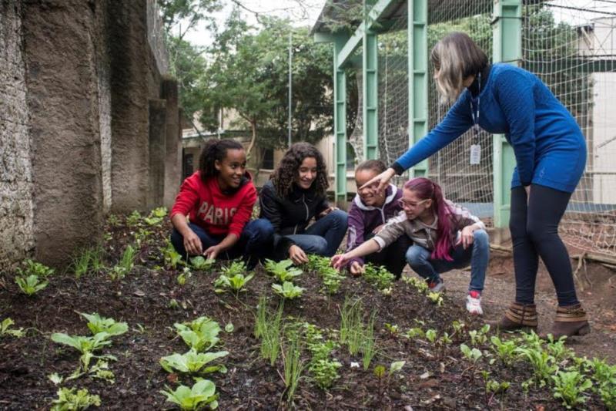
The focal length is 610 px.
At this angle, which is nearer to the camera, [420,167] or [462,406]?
[462,406]

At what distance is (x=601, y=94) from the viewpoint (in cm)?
844

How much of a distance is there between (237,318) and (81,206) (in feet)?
4.22

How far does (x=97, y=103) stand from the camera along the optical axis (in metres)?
3.58

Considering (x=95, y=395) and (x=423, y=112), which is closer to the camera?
(x=95, y=395)

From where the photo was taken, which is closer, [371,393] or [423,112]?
[371,393]

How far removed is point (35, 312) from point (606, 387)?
231cm

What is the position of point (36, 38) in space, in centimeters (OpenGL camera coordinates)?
(-148, 91, -334)

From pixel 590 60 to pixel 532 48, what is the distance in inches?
24.5

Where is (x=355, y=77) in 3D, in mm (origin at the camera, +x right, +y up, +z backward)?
(1758, 4746, -22719)

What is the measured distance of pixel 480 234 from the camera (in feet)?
13.5

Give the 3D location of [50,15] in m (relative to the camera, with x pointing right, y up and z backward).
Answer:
(-1.41, 1.04, -3.36)

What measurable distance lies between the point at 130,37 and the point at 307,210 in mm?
2832

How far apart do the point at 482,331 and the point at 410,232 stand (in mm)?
1467

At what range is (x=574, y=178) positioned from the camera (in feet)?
11.0

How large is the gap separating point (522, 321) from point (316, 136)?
916 inches

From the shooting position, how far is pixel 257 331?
2549mm

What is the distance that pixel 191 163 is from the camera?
30.1 metres

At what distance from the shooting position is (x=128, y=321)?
269 centimetres

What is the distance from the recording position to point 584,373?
2.54m

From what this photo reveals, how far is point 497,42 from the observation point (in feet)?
19.8

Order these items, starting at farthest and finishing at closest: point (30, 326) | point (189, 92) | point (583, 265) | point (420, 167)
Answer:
point (189, 92), point (420, 167), point (583, 265), point (30, 326)

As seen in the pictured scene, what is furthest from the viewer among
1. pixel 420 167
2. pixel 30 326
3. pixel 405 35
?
pixel 405 35
